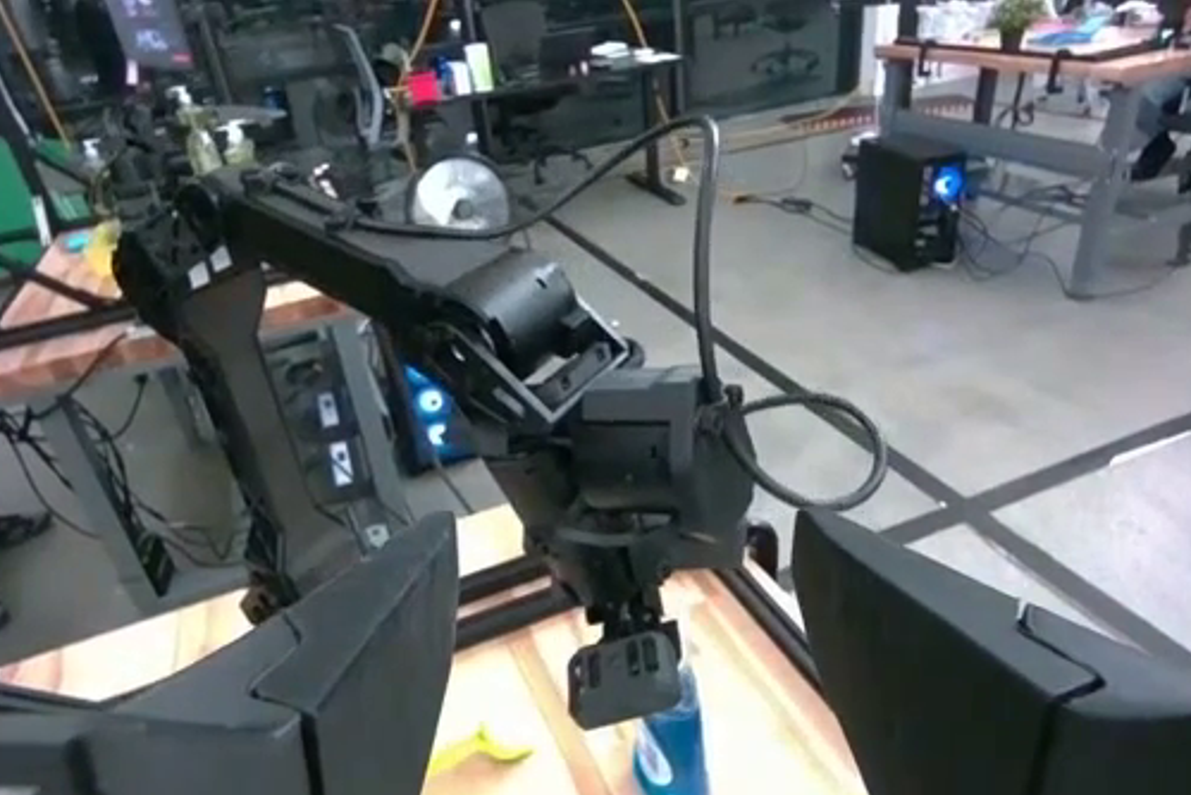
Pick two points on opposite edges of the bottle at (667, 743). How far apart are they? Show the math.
Actual size ≈ 4.7 cm
Endpoints: (636, 747), (703, 740)
Size in the image = √((703 - 636)² + (747 - 740)²) = 67 px
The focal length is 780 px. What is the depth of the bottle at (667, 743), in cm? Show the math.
Distance from the camera = focal length · actual size / size in the image = 780 · 4.7 / 67 = 54.7 cm
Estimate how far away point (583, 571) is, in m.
0.406
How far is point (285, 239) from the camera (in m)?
0.411
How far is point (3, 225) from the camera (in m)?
2.569
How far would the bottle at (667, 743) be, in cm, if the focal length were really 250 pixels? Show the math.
Distance from the camera = focal length · actual size / size in the image = 250 · 4.7 / 67 = 17.5 cm
